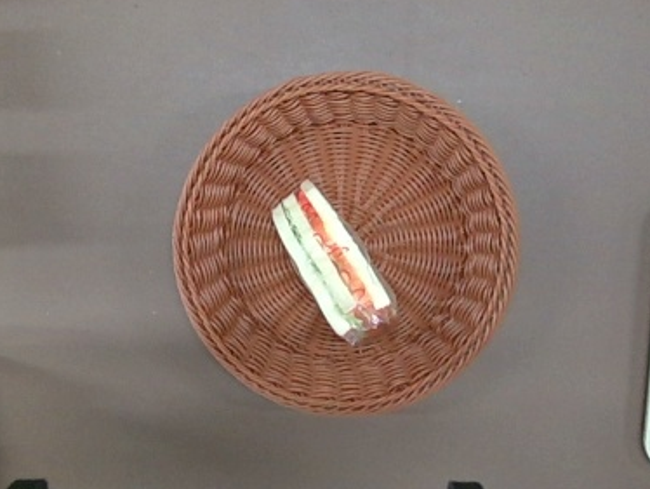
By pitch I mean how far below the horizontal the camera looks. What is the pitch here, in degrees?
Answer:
85
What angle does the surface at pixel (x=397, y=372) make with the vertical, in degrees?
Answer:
41
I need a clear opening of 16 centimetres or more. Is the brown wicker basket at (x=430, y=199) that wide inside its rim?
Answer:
yes
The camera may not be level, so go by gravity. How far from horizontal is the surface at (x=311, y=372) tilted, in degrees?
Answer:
47
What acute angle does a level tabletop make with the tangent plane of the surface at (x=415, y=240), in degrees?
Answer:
1
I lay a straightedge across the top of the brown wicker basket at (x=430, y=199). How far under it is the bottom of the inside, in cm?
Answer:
4
